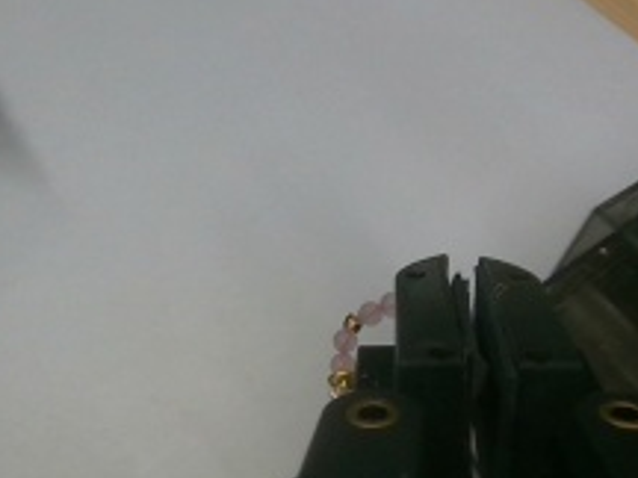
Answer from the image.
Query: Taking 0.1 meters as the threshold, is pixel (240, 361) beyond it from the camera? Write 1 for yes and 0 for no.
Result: 1
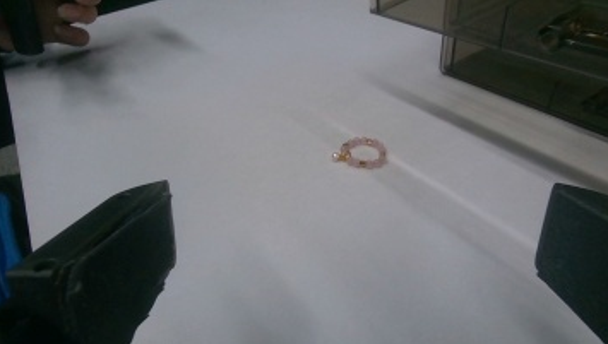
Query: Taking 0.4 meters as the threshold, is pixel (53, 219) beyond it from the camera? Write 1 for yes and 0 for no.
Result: 0
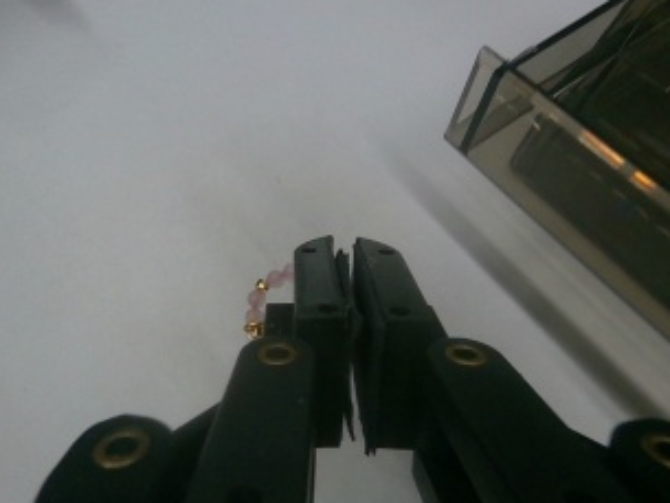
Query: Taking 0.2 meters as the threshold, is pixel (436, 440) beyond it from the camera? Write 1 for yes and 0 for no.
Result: 0
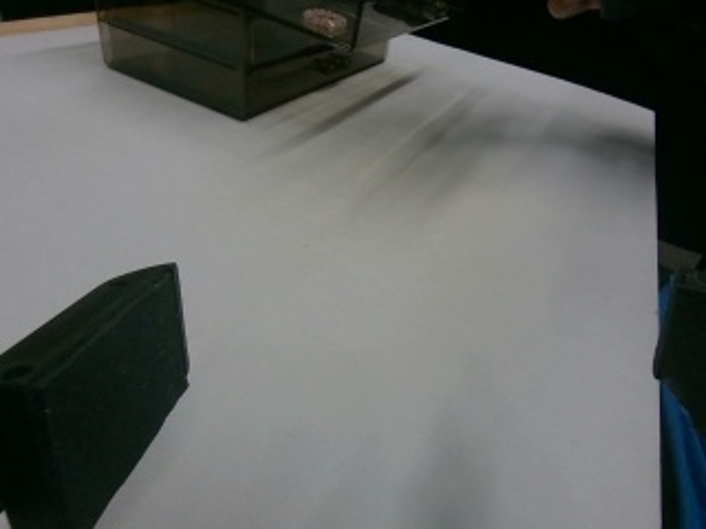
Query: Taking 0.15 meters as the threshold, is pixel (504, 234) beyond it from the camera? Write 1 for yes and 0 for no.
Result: 1
